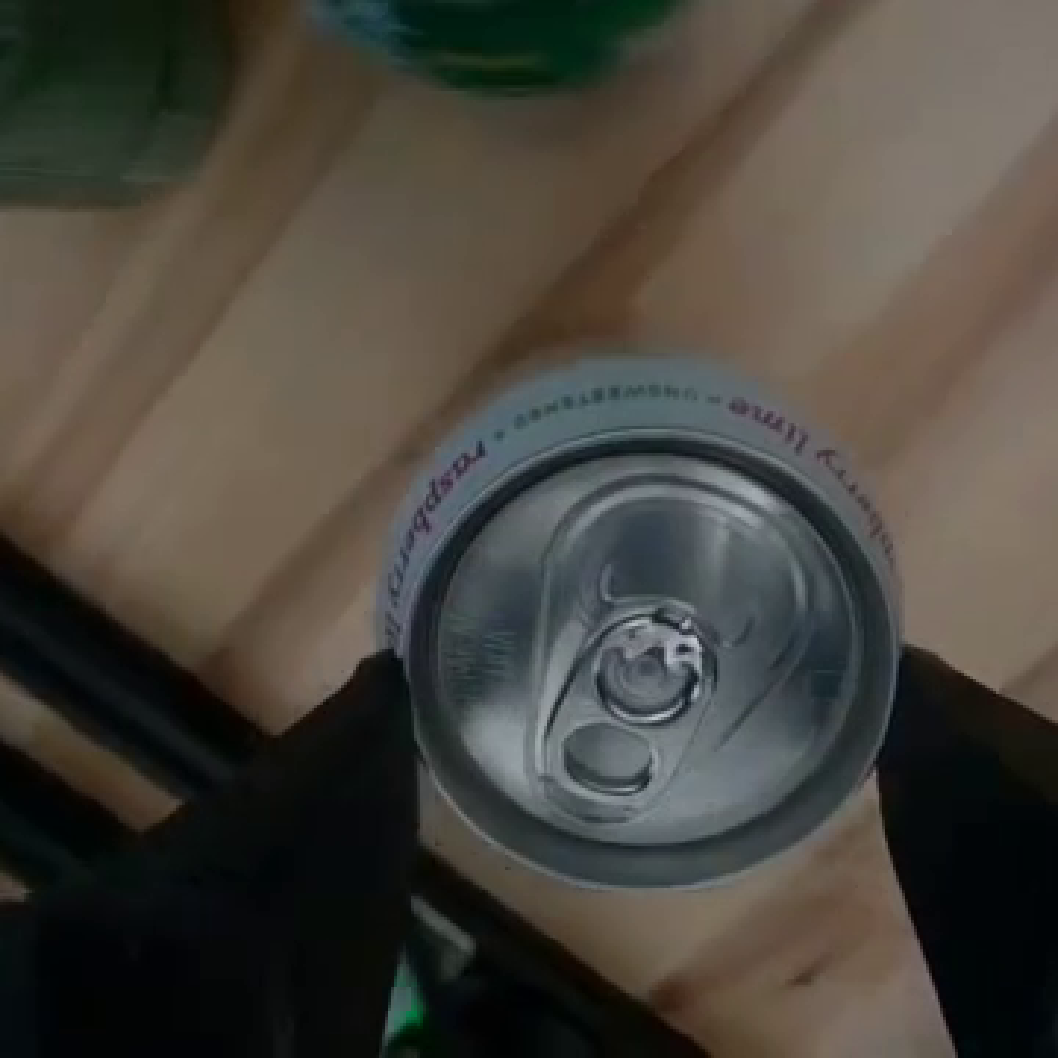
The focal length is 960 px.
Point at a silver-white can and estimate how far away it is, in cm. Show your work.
Position in the image: (642, 589)
Opposite edges: (557, 370), (736, 871)
Apparent size = √((736 − 557)² + (871 − 370)²) = 532 px
Actual size ≈ 5.9 cm
Distance from the camera = focal length × actual size / apparent size = 960 × 5.9 / 532 = 10.6 cm
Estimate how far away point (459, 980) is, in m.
0.258
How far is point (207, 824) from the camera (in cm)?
6.8
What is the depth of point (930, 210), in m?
0.213
